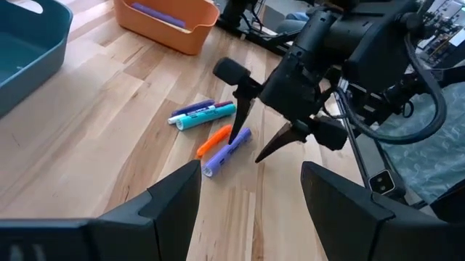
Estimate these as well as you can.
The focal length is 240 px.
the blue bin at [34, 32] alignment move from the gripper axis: Left: 29.4 cm / up: 7.7 cm.
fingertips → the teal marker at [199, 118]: 27.2 cm.
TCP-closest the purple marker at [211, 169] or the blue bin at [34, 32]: The purple marker.
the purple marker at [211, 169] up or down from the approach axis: Down.
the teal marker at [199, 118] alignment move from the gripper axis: Left: 6.5 cm / down: 5.0 cm.
